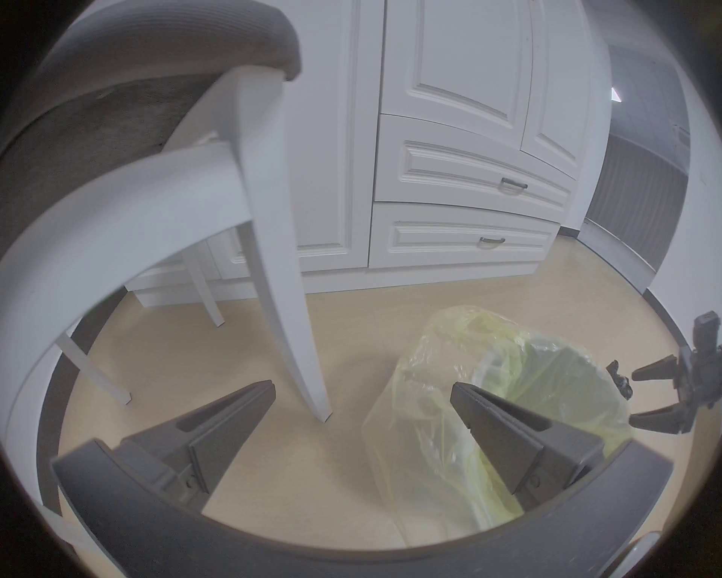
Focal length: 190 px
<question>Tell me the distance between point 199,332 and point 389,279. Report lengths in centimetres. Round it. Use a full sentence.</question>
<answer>The vector from point 199,332 to point 389,279 has a length of 56 cm.</answer>
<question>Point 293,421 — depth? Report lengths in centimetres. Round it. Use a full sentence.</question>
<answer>The estimated depth of point 293,421 from the camera is 30 cm.</answer>
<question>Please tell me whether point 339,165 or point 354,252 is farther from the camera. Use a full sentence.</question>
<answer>Of point 339,165 and point 354,252, the camera is farther from point 354,252.</answer>
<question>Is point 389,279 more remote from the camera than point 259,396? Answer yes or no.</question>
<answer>Yes</answer>
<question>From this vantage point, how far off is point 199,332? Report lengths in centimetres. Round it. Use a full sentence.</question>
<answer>The range from the camera to point 199,332 is 43 cm.</answer>
